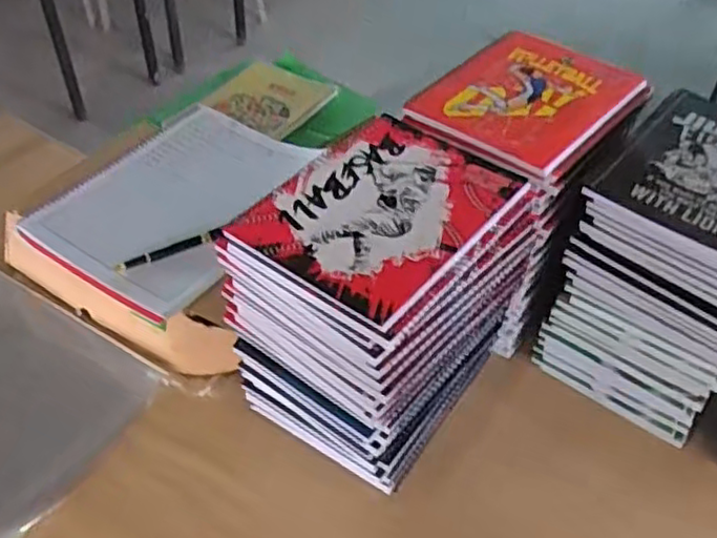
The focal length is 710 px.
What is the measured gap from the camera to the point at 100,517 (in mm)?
623

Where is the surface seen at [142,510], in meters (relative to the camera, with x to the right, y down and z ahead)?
(-0.195, 0.217, 0.639)

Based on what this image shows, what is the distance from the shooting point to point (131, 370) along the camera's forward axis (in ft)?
2.306

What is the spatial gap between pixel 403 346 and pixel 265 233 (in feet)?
0.431

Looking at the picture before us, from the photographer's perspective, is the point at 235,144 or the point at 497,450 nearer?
the point at 497,450

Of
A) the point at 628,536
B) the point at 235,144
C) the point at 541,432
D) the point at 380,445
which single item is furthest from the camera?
the point at 235,144

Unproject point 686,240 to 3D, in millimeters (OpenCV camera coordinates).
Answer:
(255, -22, 552)

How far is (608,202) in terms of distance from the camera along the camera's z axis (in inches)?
22.46

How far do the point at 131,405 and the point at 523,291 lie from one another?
39.5 cm

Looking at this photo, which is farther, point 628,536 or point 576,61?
point 576,61

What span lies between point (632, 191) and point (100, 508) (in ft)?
1.732

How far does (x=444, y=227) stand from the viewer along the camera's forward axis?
0.526 meters

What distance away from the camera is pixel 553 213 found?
638 mm

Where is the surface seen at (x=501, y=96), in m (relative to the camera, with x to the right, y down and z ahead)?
(0.135, -0.163, 0.667)

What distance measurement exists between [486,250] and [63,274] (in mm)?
482

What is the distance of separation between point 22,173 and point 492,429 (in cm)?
140.7

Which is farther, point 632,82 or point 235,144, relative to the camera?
point 235,144

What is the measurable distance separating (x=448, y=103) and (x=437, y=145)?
0.240 feet

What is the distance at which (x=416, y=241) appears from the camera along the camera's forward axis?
519 mm

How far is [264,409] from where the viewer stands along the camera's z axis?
2.186ft

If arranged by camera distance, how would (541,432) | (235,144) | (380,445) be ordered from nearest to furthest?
(380,445), (541,432), (235,144)

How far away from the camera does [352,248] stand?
20.06 inches

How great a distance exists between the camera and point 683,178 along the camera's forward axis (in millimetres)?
588
